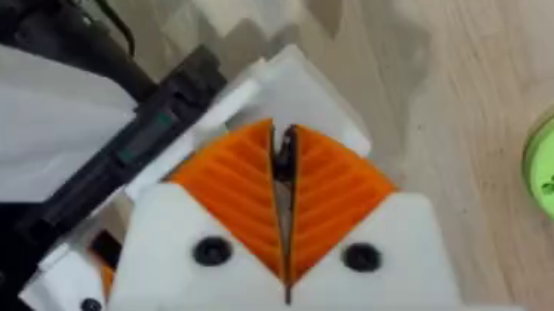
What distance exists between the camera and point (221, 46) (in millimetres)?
390

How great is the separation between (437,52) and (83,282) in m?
0.271

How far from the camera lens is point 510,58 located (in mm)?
376

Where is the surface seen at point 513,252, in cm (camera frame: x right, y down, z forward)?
(18.3, 7.5, 43.0)

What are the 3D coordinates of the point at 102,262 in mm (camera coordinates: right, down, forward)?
(-82, 50, 259)

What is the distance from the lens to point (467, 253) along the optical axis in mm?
434

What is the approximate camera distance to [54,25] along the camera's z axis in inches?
8.30

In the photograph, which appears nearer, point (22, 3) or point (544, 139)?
point (22, 3)

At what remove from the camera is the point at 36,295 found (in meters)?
0.259

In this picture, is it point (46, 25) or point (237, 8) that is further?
point (237, 8)

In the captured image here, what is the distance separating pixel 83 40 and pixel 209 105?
2.34 inches

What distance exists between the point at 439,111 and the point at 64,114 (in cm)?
28.6

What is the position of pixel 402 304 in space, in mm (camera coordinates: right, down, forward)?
(25, 30, 113)

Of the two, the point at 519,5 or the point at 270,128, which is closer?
the point at 270,128

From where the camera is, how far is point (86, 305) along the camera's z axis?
0.854ft

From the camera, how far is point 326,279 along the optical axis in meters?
0.120

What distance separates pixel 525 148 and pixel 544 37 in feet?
0.267

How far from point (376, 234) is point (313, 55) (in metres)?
0.270

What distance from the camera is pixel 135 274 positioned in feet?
0.408

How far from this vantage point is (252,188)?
0.161m

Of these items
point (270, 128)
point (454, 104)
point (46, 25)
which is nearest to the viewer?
point (270, 128)

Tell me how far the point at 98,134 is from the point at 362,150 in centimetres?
10.5

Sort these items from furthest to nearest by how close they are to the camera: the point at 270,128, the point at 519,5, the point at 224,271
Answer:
1. the point at 519,5
2. the point at 270,128
3. the point at 224,271
